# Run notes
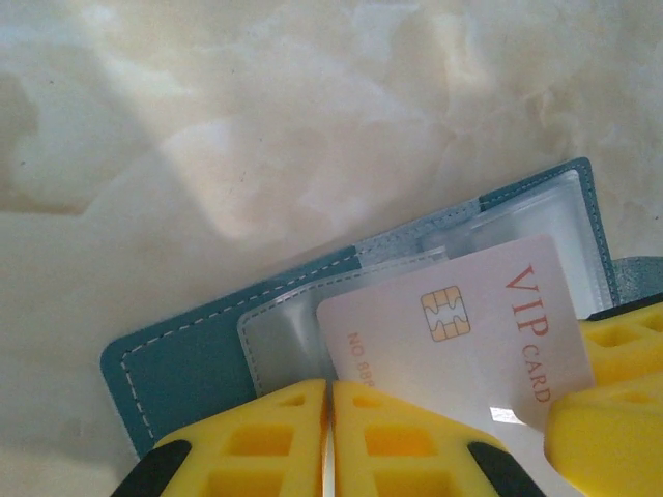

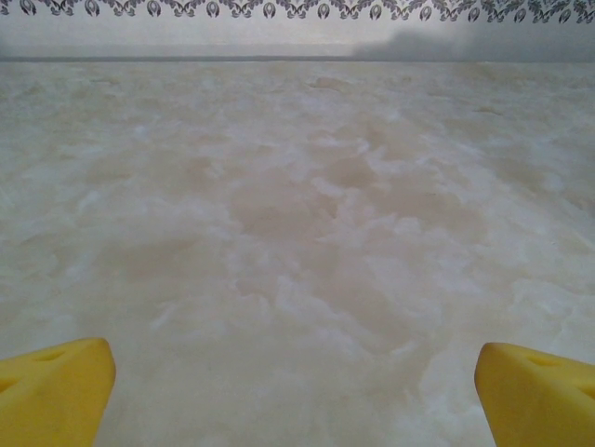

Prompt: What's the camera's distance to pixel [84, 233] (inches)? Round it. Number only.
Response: 8

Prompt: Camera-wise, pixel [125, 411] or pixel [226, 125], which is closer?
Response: pixel [125, 411]

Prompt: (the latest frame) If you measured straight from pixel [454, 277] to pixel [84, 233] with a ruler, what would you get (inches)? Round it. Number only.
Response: 9

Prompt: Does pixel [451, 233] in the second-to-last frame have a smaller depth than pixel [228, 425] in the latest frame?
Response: Yes

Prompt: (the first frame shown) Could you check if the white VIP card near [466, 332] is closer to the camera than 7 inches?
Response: Yes

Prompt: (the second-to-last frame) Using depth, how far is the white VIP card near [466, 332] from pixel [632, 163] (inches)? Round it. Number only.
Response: 5

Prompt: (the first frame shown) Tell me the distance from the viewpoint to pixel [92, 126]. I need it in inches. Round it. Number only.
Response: 3

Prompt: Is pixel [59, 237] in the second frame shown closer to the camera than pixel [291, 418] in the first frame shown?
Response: No

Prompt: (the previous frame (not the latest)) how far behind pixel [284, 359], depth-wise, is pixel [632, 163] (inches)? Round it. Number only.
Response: 3

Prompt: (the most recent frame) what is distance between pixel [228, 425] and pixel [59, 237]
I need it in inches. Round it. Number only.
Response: 6

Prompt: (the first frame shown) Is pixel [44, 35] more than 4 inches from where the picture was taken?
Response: No

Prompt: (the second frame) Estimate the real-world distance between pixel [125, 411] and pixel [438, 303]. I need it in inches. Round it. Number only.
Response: 6

